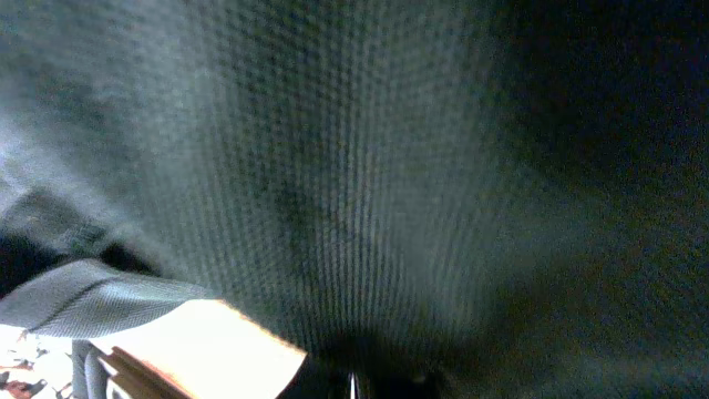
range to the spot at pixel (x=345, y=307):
3.2 inches
